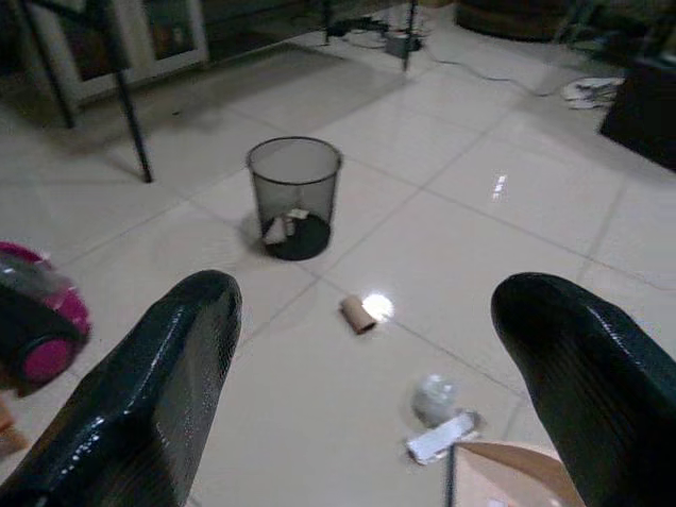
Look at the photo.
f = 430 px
Q1. Is pixel (35, 381) located more distant from the camera compared to pixel (336, 232)?
A1. No

Q2. Check whether pixel (546, 256) lies at a greater depth than pixel (372, 336).
A2. Yes

Q3. what's the real distance pixel (35, 381) to pixel (67, 366)
[cm]
A3. 6.3 centimetres

Q4. How far is pixel (67, 332) from where the picture was taken, in cm?
A4. 85.7 centimetres

